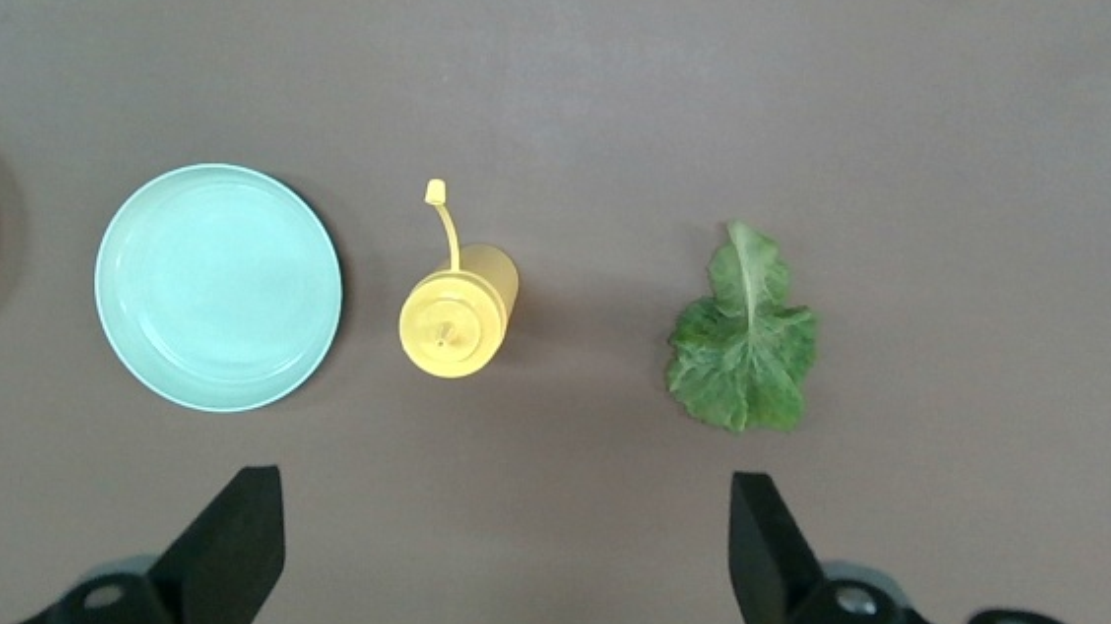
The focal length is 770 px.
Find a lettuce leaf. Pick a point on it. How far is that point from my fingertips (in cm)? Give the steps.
Where the fingertips would meet: at (513, 491), depth ~ 16.4 cm
Lettuce leaf: at (745, 337), depth ~ 59.3 cm
Ahead = object depth - fingertip depth = 59.3 - 16.4 = 42.9 cm
Right of the fingertips ~ 15.2 cm
Down from the fingertips ~ 3.7 cm
Straight-line distance = sqrt(ahead**2 + right**2 + down**2) = sqrt(42.9**2 + 15.2**2 + 3.7**2) = 45.7 cm
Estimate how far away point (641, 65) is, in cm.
60.3
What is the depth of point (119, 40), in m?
0.611
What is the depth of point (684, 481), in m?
0.627
